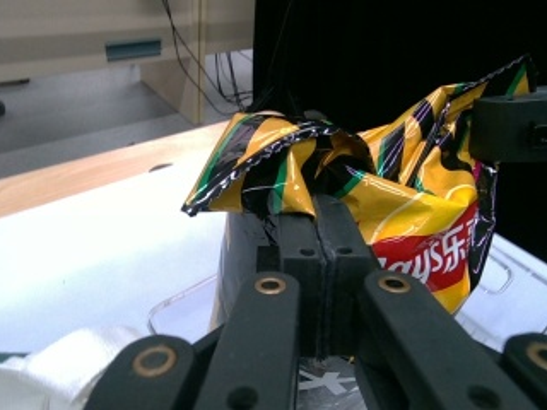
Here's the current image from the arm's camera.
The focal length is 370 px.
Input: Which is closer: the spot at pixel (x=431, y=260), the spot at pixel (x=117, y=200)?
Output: spot at pixel (x=431, y=260)
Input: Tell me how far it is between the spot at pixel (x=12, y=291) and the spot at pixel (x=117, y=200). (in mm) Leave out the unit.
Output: 131
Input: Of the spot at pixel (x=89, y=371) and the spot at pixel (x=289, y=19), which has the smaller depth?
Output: spot at pixel (x=89, y=371)
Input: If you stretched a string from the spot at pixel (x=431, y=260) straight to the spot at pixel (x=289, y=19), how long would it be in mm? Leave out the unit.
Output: 1349
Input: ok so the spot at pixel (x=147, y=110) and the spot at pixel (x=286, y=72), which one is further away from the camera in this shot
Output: spot at pixel (x=147, y=110)
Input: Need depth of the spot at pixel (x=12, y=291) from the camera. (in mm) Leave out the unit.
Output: 297
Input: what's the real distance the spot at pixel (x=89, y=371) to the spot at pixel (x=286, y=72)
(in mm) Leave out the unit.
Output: 1406
